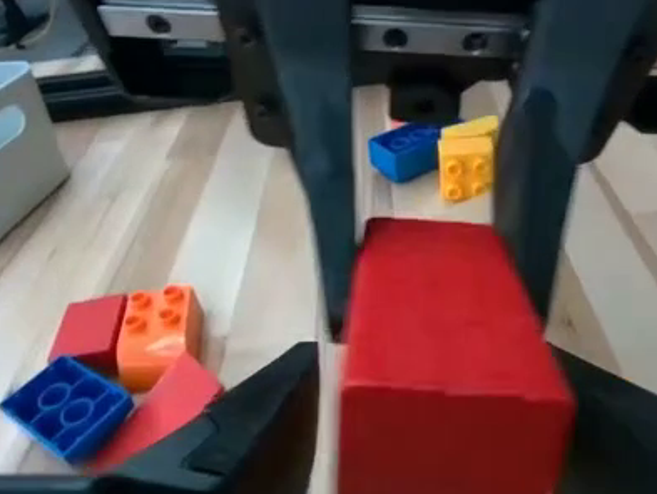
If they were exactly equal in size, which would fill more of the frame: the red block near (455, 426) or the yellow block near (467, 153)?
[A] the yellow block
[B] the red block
[B]

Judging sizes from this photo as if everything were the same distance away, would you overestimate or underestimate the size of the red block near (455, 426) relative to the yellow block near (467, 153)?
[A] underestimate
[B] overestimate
[B]

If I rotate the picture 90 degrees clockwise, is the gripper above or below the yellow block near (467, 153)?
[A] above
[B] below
[A]

